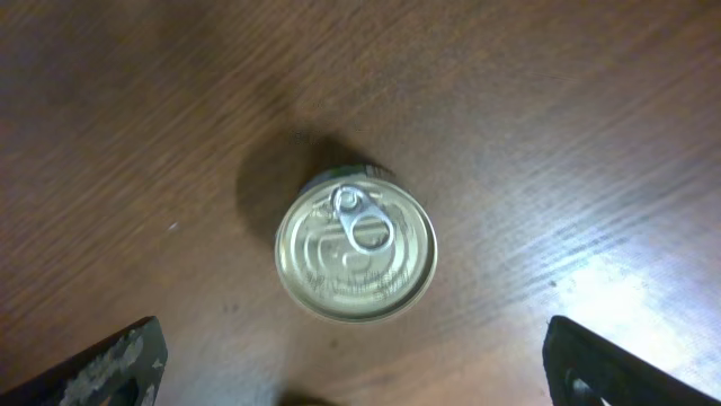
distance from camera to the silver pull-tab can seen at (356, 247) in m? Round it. 0.17 m
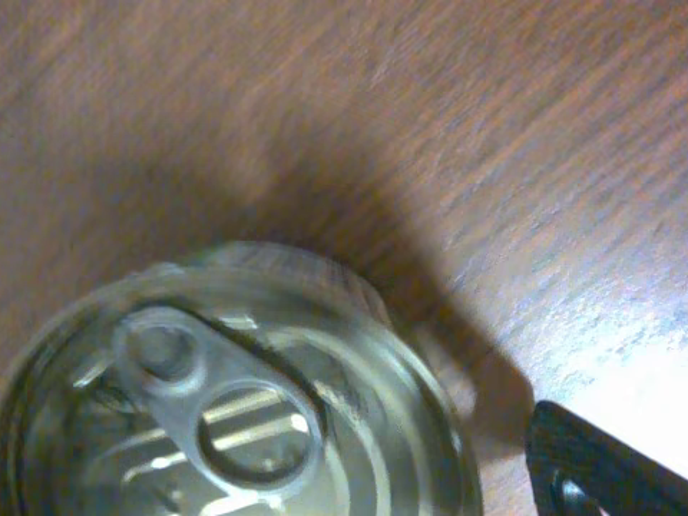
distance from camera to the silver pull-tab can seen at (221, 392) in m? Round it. 0.08 m
